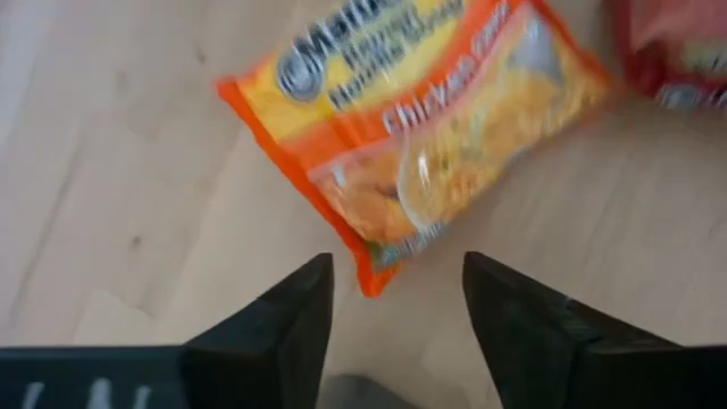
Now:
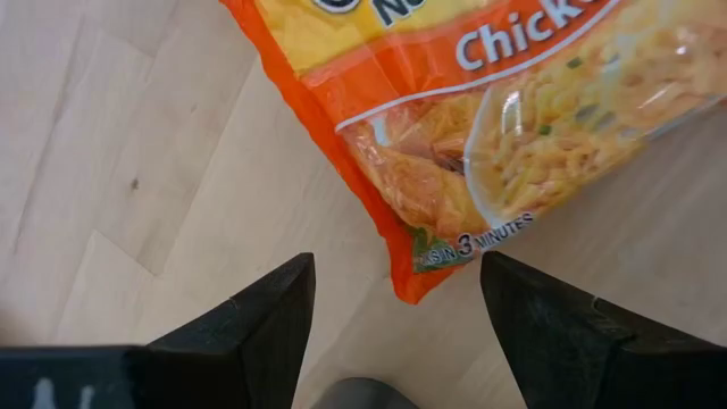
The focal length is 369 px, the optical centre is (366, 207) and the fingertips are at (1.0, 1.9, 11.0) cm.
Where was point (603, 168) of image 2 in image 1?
[481, 186]
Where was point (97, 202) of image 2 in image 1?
[100, 260]
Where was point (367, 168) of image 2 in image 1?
[333, 203]
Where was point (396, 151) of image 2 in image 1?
[352, 188]
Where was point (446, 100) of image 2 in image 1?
[381, 152]
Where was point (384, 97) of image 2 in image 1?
[340, 153]
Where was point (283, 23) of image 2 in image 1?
[265, 110]
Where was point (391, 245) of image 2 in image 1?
[357, 257]
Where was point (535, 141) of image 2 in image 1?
[440, 173]
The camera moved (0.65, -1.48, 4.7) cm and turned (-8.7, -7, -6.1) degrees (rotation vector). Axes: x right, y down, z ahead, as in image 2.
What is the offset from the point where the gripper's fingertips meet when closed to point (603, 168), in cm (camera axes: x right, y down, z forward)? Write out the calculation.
Same point in image 1: (481, 186)
Lens distortion: small
Corrected for the turn = (481, 186) rotated by (8.7, 7, 6.1) degrees = (540, 142)
Shift in x = 540 - 603 = -63 px
Pixels from centre = 540 - 366 = 174 px
Depth = (focal length · move right - pixels from centre · move ahead) / shift = (369 · 0.65 - 174 · 4.7) / (-63) = (239.85 - 817.8) / (-63) = -577.95 / (-63) = 9.2 cm
Right of the camera = (x - centre x) · depth / focal length = (603 - 366) · 9.2 / 369 = 5.9 cm
Down from the camera = (y - centre y) · depth / focal length = (168 - 207) · 9.2 / 369 = -1.0 cm
From the fingertips = (right, down, depth) - fingertips = (5.9, -1.0, 9.2) - (1.0, 1.9, 11.0) = (4.9, -2.9, -1.8) cm
Between the fingers? no
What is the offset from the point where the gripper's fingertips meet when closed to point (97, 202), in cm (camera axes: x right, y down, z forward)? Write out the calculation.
Same point in image 1: (100, 260)
Lens distortion: small
Corrected for the turn = (100, 260) rotated by (8.7, 7, 6.1) degrees = (163, 178)
Shift in x = 163 - 97 = 66 px
Pixels from centre = 163 - 366 = -203 px
Depth = (focal length · move right - pixels from centre · move ahead) / shift = (369 · 0.65 - (-203) · 4.7) / 66 = (239.85 - (-954.1)) / 66 = 1193.95 / 66 = 18.1 cm
Right of the camera ≈ -13.4 cm
Down from the camera ≈ -0.2 cm
From the fingertips = (right, down, depth) - fingertips = (-13.4, -0.2, 18.1) - (1.0, 1.9, 11.0) = (-14.4, -2.1, 7.1) cm
Between the fingers? no
